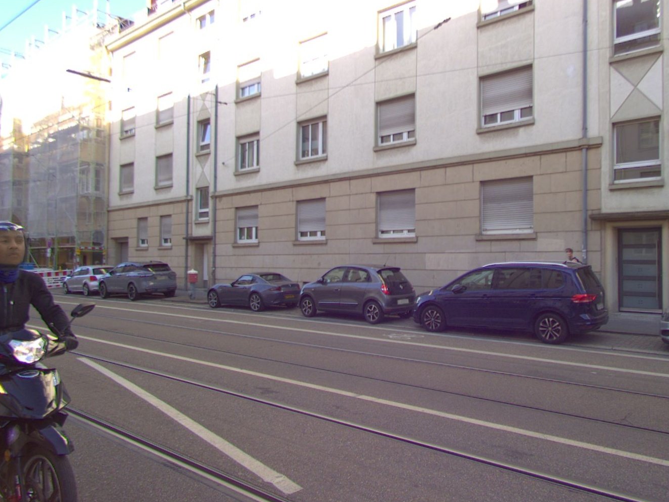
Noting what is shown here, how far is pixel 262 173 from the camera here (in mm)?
22550

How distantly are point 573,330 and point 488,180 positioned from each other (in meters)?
6.34

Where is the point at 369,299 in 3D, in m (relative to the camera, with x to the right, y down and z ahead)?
(0.95, 1.25, 13.39)

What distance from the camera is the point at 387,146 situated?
17.7 meters

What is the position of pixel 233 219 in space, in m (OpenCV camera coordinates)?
(-4.60, -1.41, 23.82)

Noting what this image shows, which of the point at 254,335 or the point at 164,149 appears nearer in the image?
the point at 254,335

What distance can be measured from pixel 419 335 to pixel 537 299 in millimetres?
2615

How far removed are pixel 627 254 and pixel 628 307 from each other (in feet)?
4.53

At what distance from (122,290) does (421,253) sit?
44.2ft

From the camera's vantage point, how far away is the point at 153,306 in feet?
65.2

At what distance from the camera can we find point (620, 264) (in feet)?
42.8

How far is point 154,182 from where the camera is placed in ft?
94.4

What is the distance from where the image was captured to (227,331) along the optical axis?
11367mm

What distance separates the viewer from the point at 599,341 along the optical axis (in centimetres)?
1015

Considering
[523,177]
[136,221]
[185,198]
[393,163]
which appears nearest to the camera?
[523,177]

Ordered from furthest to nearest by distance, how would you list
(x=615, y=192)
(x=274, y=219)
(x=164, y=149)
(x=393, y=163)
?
(x=164, y=149) → (x=274, y=219) → (x=393, y=163) → (x=615, y=192)

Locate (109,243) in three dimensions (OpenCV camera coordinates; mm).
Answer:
(-13772, -477, 32225)

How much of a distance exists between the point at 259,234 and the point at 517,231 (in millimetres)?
11721

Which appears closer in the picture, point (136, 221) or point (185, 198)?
point (185, 198)

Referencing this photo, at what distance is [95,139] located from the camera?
33.0 metres

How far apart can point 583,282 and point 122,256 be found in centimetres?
2896

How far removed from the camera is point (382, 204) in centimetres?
1814
